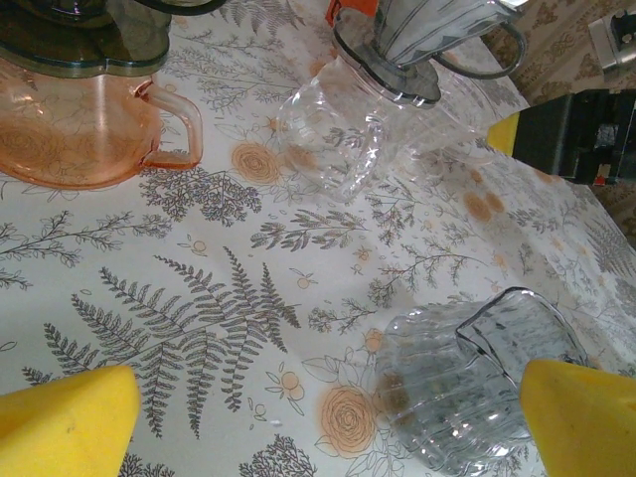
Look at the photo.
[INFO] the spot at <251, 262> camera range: 258 millimeters
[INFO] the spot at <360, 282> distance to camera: 294 millimeters
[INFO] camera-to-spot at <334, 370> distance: 247 millimeters
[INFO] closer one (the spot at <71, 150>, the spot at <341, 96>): The spot at <71, 150>
